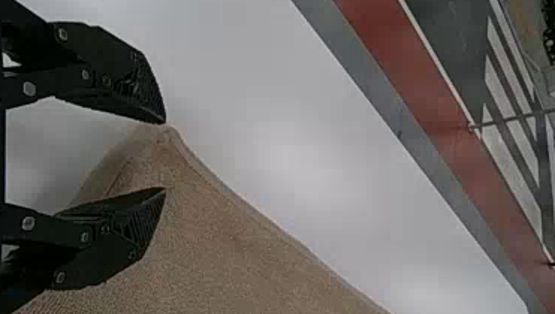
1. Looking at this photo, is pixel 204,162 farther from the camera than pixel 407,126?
no
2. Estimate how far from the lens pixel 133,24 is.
approximately 25.1 centimetres
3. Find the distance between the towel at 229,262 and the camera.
approximately 27.0 centimetres
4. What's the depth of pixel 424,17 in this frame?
approximately 296.8 centimetres
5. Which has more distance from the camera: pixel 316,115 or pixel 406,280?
pixel 406,280
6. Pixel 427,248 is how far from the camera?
approximately 50.0 centimetres
